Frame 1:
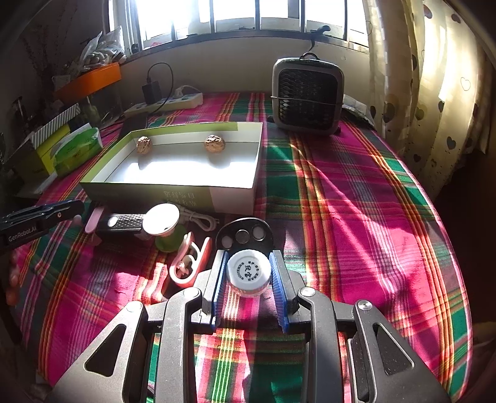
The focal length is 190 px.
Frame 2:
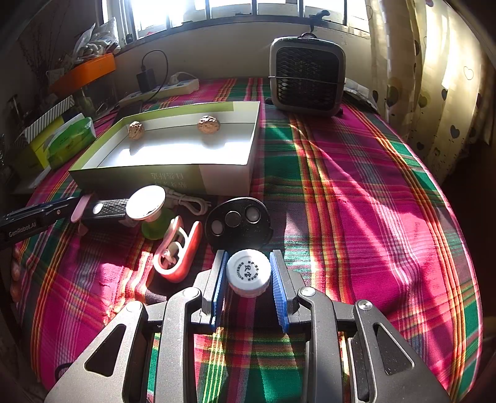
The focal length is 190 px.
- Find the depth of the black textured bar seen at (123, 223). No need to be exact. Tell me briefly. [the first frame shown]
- 16 cm, roughly.
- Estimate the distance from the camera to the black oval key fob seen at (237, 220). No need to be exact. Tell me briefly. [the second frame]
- 13 cm from the camera.
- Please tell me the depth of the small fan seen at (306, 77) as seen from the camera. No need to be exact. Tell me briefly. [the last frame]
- Maybe 23 cm.
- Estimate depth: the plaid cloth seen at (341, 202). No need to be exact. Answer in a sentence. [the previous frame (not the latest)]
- It's 20 cm away.
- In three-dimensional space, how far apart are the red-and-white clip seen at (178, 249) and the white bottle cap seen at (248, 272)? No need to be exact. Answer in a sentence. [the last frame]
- That's roughly 6 cm.
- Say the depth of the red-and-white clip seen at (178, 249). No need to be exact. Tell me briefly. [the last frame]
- About 13 cm from the camera.
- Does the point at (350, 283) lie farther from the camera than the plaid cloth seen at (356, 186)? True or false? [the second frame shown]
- False
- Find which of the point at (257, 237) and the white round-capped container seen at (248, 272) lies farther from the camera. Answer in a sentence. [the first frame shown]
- I think the point at (257, 237).
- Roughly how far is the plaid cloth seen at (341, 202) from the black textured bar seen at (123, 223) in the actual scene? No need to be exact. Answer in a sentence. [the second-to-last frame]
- It comes to 23 cm.
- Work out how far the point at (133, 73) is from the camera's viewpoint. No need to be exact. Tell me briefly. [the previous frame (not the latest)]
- Estimated at 48 cm.
